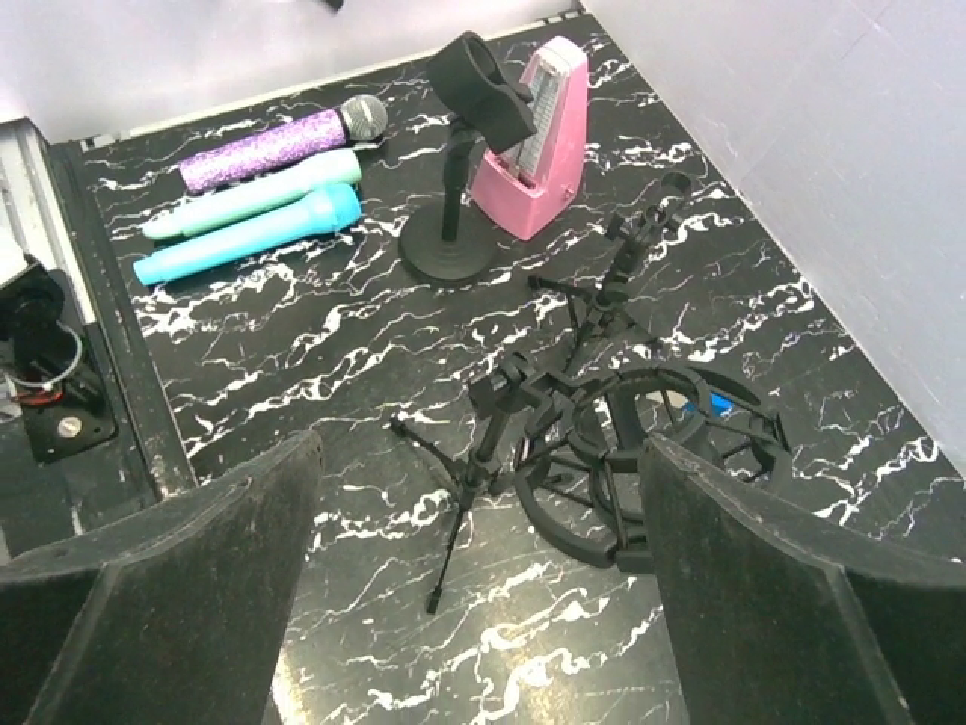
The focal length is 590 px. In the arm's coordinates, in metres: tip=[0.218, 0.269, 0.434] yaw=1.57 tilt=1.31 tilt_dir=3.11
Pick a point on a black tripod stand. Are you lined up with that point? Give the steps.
Black tripod stand: at (631, 256)
Going straight down, the gripper lands at: (429, 594)
Error right in the picture: about 0.143 m
Error up in the picture: about 0.237 m
Picture right, in the arm's axes = (cos(yaw), sin(yaw)) = (cos(1.57), sin(1.57)) = (0.001, 1.000)
Picture up, in the arm's axes = (-sin(yaw), cos(yaw)) = (-1.000, 0.001)
Move = error right * picture right + error up * picture up = 0.143 * (0.001, 1.000) + 0.237 * (-1.000, 0.001) = (-0.237, 0.143) m
Goal = tip + move = (0.218, 0.269) + (-0.237, 0.143) = (-0.019, 0.412) m
Distance to move = sqrt((-0.237)^2 + 0.143^2) = 0.277 m
Lined up (within 0.02 m)? 0.277 >= 0.02, so no
